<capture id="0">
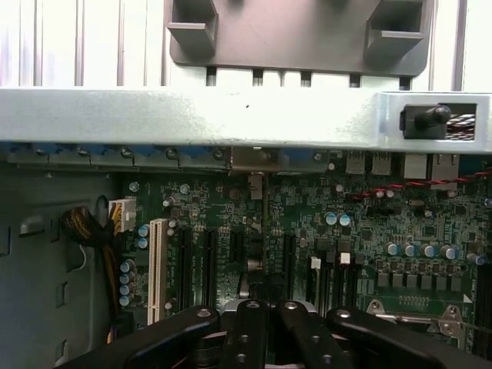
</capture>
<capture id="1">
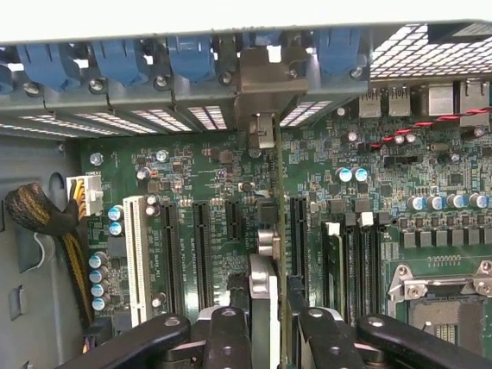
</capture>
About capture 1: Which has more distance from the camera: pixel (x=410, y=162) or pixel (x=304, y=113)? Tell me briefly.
Pixel (x=410, y=162), I'd say.
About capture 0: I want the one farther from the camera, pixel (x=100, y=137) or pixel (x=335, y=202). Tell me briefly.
pixel (x=335, y=202)
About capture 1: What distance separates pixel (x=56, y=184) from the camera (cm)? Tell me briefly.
Roughly 20.2 centimeters.
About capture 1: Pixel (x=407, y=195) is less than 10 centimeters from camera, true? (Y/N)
N
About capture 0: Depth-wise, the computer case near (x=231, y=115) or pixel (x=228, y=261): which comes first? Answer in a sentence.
The computer case near (x=231, y=115) is the nearer one.
